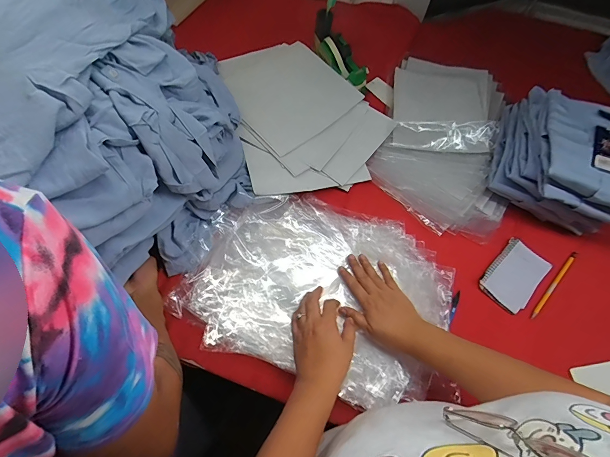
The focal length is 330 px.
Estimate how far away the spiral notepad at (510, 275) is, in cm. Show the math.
Opposite edges: (533, 251), (494, 301)
Actual size parallel to the image plane ≈ 12.3 cm
Apparent size = √((533 − 494)² + (301 − 251)²) = 63 px
Distance = focal length × actual size / apparent size = 330 × 12.3 / 63 = 64.4 cm
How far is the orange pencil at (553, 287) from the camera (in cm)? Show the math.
Opposite edges: (575, 252), (531, 318)
Actual size parallel to the image plane ≈ 15.5 cm
Apparent size = √((575 − 531)² + (318 − 252)²) = 79 px
Distance = focal length × actual size / apparent size = 330 × 15.5 / 79 = 64.7 cm
